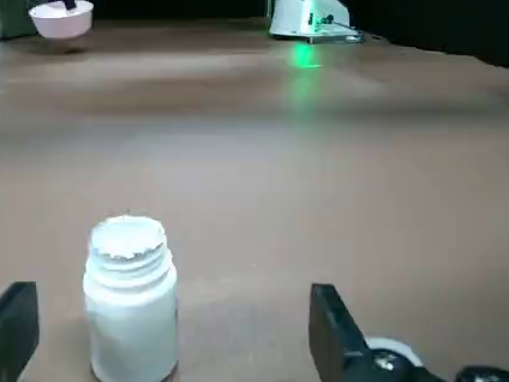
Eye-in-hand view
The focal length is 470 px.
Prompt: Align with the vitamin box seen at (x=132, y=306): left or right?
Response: left

